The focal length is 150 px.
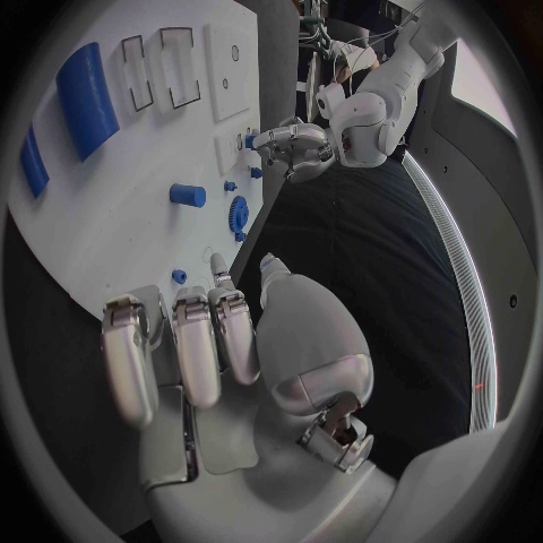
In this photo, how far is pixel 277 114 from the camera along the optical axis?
1.217 ft

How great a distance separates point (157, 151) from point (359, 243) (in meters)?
1.05

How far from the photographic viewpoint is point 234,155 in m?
0.23

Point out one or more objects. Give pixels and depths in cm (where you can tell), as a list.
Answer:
- board (102, 216)
- gear (239, 214): 28.8 cm

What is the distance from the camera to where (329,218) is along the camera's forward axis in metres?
0.98

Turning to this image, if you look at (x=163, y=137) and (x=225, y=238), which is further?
(x=225, y=238)

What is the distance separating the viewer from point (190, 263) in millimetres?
191

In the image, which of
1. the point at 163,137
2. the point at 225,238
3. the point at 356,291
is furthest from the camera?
the point at 356,291

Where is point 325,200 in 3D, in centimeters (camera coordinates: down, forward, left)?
(-43.6, 108.3, -44.1)

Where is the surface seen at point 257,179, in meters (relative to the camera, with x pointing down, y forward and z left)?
(-0.188, 0.362, 0.027)

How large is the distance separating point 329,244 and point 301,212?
0.897ft

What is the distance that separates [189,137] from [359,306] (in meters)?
0.82

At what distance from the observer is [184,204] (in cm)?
12.9

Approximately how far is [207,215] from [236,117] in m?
0.15

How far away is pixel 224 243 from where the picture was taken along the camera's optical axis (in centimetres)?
28.9

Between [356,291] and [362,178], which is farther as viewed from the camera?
[362,178]

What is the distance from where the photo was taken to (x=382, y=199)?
121.6cm

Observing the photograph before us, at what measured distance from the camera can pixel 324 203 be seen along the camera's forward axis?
1.07 meters
